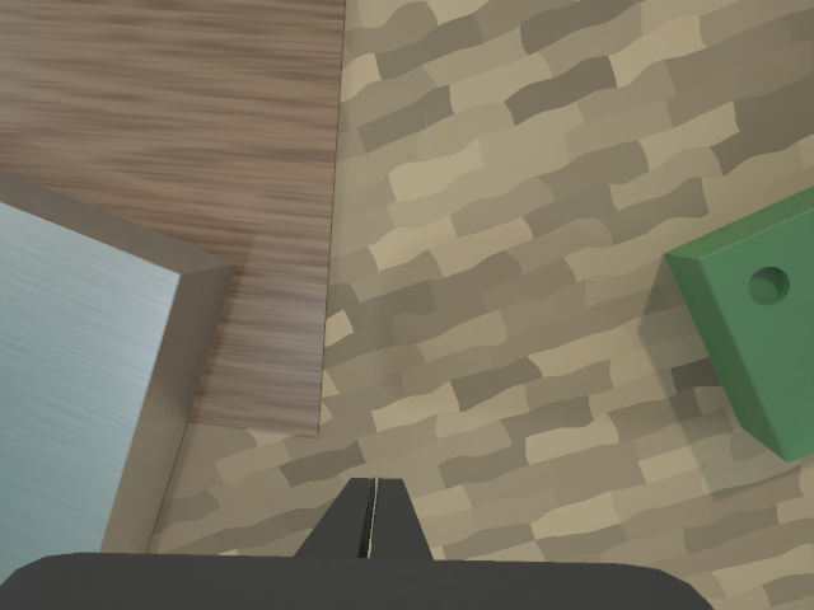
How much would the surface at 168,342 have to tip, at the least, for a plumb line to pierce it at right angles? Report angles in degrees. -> 90
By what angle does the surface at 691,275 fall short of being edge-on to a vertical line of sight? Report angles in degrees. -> 0
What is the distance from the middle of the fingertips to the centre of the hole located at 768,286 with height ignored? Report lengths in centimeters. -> 14.2
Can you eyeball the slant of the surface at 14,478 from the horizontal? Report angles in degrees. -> 0
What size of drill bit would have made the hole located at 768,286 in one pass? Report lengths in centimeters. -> 1.4
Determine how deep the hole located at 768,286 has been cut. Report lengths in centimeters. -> 0.5
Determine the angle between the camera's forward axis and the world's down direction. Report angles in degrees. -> 11
